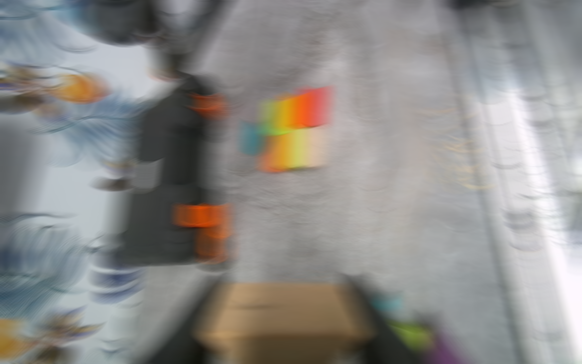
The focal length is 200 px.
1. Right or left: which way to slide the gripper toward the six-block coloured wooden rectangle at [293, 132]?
right
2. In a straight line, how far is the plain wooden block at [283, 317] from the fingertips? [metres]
0.029 meters
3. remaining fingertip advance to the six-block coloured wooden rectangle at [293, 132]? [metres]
0.255 meters
